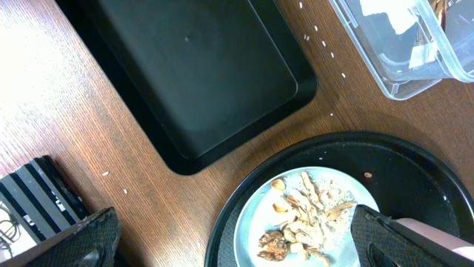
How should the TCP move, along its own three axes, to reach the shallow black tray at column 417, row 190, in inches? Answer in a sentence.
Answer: Measured from the fingertips in the gripper's own frame, the shallow black tray at column 417, row 190 lies 9.4 in right, 5.3 in down and 7.1 in forward.
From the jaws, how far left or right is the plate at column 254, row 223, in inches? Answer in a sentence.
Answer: The arm's lateral step to align the jaws with the plate at column 254, row 223 is 0.8 in right.
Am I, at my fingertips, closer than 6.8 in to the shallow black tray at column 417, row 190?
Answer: no
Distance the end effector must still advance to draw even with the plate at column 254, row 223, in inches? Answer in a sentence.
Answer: The axial distance from the jaws to the plate at column 254, row 223 is 5.9 in.
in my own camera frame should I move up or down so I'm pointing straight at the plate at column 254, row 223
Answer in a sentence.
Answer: In this camera frame, the fingers aim at the plate at column 254, row 223 once they move down.
